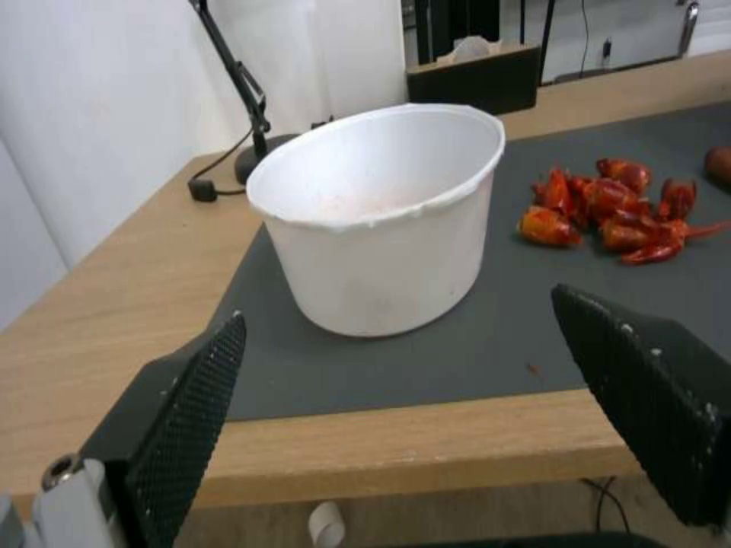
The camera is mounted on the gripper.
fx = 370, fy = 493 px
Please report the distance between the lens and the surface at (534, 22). Close to 2134mm.
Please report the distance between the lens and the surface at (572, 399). Close to 251mm.
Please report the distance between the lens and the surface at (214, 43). Close to 673mm.
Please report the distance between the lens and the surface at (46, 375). Close to 341mm.
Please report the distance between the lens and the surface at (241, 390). Close to 293mm.
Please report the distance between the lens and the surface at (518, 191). Close to 460mm.
